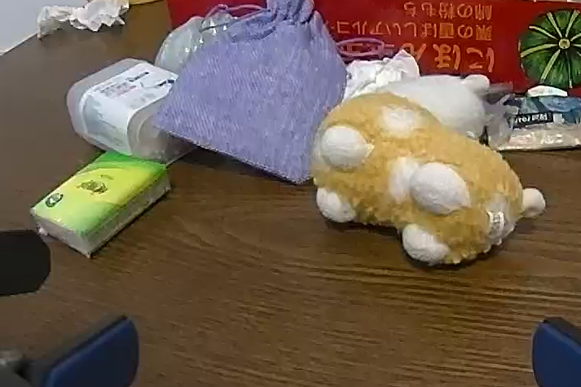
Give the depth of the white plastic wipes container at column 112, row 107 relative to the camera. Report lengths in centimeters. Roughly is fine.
The white plastic wipes container at column 112, row 107 sits about 35 centimeters away.

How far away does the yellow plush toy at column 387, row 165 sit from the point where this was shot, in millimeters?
Maybe 268 millimeters.

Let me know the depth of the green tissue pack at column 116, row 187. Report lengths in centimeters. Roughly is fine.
Approximately 31 centimeters.

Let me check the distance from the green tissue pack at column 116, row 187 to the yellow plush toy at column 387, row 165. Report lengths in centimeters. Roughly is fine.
My estimate is 15 centimeters.

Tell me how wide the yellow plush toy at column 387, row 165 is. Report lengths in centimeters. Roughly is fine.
That'd be about 5 centimeters.

